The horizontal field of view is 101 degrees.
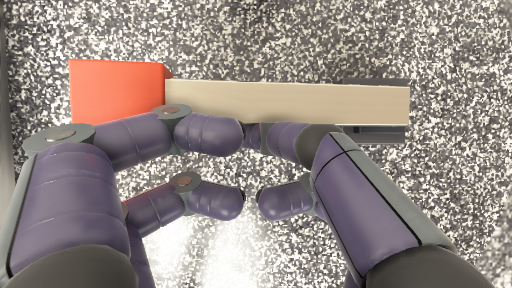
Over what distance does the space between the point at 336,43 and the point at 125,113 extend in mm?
221

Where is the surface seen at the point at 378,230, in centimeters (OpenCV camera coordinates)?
(2.8, 2.0, 4.8)

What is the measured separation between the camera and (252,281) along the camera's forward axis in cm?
24.8

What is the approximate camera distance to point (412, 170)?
0.808ft

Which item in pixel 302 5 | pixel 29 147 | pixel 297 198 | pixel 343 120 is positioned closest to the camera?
pixel 29 147

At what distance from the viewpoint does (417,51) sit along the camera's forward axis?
23.8 centimetres

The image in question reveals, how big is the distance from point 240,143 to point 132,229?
6.5 cm

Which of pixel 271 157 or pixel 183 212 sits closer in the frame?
pixel 183 212

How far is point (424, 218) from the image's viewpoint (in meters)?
0.049

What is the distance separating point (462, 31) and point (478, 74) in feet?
0.172

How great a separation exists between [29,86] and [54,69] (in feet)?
0.107

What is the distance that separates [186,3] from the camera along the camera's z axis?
227 millimetres

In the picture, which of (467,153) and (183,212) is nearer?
(183,212)

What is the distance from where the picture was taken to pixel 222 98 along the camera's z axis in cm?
13.0

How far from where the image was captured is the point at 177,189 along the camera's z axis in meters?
0.118

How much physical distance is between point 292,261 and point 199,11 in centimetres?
30.0

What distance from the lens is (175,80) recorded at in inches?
4.94

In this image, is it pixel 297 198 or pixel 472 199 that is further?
pixel 472 199

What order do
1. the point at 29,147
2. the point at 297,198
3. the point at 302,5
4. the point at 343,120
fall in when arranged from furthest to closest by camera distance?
the point at 302,5 > the point at 343,120 > the point at 297,198 > the point at 29,147

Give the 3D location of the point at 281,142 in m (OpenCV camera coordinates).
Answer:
(0.013, -0.001, 0.105)

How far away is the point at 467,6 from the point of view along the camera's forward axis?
237 mm

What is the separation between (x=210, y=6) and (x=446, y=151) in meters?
0.314

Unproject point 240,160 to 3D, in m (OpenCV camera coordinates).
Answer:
(-0.018, 0.019, 0.239)
